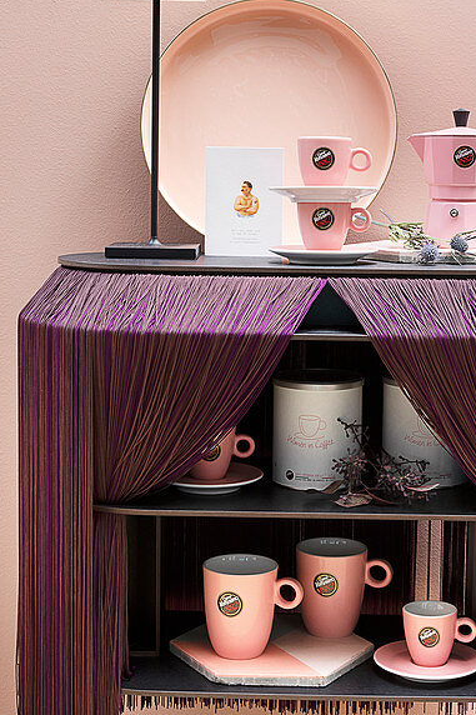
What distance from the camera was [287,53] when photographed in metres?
1.85

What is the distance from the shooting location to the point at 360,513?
1562 millimetres

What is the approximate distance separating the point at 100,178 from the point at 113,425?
0.56 metres

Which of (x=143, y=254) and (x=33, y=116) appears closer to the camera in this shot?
(x=143, y=254)

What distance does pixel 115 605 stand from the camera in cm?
162

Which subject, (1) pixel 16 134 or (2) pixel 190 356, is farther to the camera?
(1) pixel 16 134

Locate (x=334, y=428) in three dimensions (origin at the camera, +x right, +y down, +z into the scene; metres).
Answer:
(0.14, 0.10, 1.67)

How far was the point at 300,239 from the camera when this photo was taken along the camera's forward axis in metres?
1.86

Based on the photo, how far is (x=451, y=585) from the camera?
1876 millimetres

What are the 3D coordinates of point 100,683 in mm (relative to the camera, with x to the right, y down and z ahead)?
(-190, 449, 1615)

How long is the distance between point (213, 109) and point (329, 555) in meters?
0.74

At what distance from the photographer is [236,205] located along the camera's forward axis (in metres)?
1.67

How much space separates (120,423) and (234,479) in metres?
0.24

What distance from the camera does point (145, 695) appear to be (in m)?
1.66

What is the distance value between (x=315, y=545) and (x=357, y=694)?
250 millimetres

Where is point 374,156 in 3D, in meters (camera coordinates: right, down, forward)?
(0.22, -0.33, 1.85)

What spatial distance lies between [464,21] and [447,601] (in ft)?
3.18

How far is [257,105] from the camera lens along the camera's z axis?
1.87m

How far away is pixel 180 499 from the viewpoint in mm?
1635

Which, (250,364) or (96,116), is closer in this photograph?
(250,364)

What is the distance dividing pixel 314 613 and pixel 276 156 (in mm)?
694
